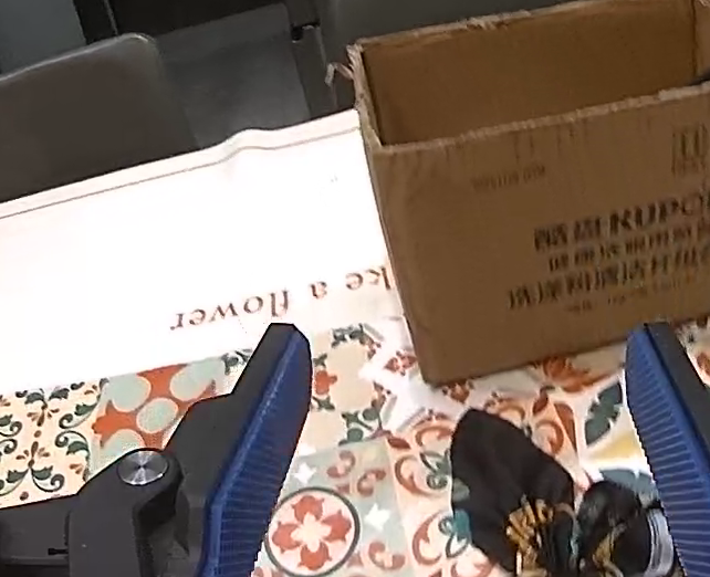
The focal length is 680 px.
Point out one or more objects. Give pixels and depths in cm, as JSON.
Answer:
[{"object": "open cardboard box", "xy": [586, 175], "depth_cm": 28.8}]

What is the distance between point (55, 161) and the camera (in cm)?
70.0

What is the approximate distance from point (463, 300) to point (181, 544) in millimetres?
263

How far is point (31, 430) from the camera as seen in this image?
418 millimetres

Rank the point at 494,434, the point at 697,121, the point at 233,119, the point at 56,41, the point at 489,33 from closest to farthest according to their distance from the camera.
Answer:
the point at 697,121
the point at 494,434
the point at 489,33
the point at 56,41
the point at 233,119

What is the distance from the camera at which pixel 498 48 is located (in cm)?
39.2

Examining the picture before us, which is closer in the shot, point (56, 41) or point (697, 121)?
point (697, 121)

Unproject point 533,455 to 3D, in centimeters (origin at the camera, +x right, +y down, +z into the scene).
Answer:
(8.5, 8.5, 32.4)

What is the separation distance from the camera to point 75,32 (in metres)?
1.466

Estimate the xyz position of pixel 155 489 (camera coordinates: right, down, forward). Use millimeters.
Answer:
(-26, 26, 83)

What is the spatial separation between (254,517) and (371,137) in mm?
220

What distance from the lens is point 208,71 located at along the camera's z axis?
111.10 inches

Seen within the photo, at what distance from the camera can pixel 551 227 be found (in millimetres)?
306

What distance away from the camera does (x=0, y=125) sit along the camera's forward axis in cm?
68.2

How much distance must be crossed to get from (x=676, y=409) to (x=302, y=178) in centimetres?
51.1

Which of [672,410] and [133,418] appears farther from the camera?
[133,418]

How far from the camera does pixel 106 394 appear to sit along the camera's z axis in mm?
433

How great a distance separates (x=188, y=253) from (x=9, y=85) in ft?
1.142
